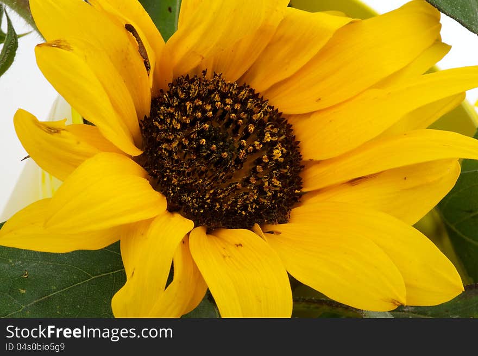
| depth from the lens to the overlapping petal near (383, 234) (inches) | 12 |
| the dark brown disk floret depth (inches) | 13 |
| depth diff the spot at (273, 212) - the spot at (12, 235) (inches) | 2 |
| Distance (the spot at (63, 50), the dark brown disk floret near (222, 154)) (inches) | 3 |
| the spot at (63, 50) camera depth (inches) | 11 |
